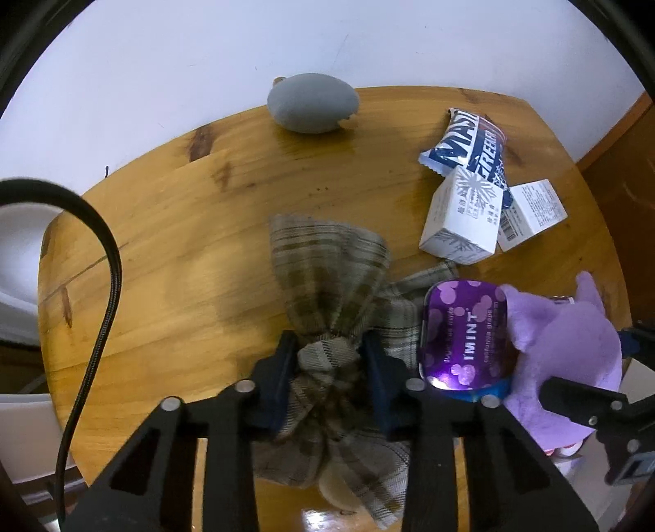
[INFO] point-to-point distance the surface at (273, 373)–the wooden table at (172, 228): 12.5cm
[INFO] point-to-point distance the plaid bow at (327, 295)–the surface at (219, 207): 10.1cm
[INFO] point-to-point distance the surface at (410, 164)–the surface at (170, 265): 18.9cm
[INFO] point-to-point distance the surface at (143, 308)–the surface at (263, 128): 16.4cm
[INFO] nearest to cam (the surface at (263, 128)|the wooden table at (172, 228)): The wooden table at (172, 228)
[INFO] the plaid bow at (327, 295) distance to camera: 10.7cm
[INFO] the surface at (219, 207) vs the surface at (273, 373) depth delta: 6.4cm
